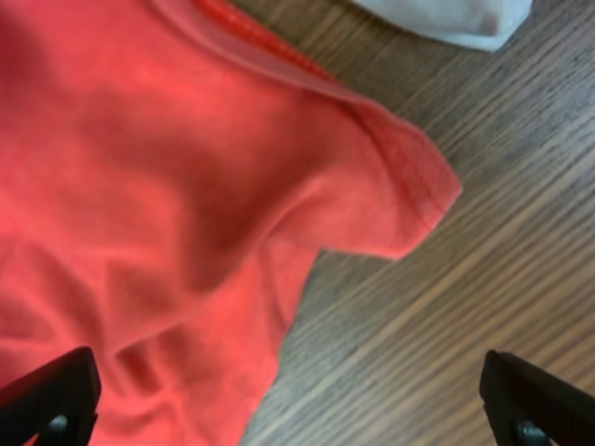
Q1. What's the camera depth reading for the red T-shirt @ 415,198, in centimeters? Roughly is fine. Number only.
A1. 13

Q2. Tell me the distance from the viewpoint to point 445,115. [centimeters] Roughly is fine. Number only.
A2. 13

Q3. Which is at a greater distance from the camera, point 388,306 or point 125,63?
A3. point 388,306

Q4. Which object has the greater depth, point 580,371 or point 330,145?
A4. point 580,371

Q5. What's the z-distance of point 233,190 from the camera, in centimeters? Roughly is fine. Number only.
A5. 13

Q6. Give me the depth of point 244,36. [centimeters] Roughly is fine. Number only.
A6. 12

